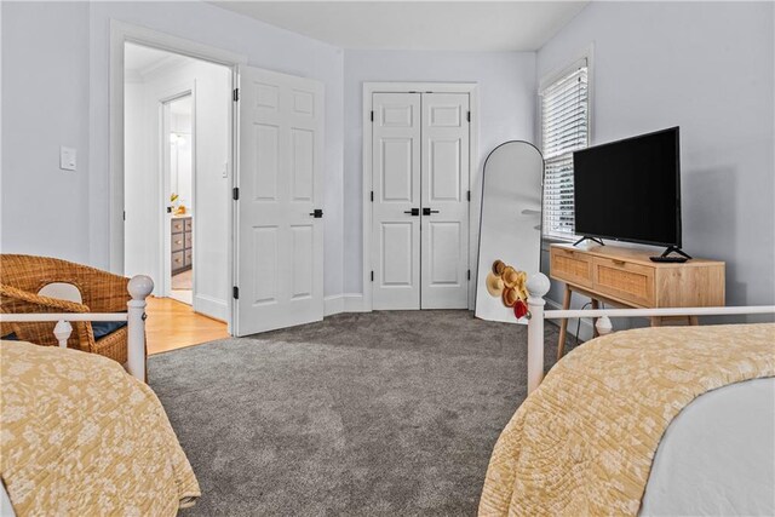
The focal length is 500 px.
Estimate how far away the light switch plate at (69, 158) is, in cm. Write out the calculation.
Endpoints: (68, 146), (68, 170)
Real size ≈ 13.8 cm
Apparent size = 170 − 146 = 24 px
Distance = focal length × real size ÷ apparent size = 500 × 13.8 ÷ 24 = 287.5 cm
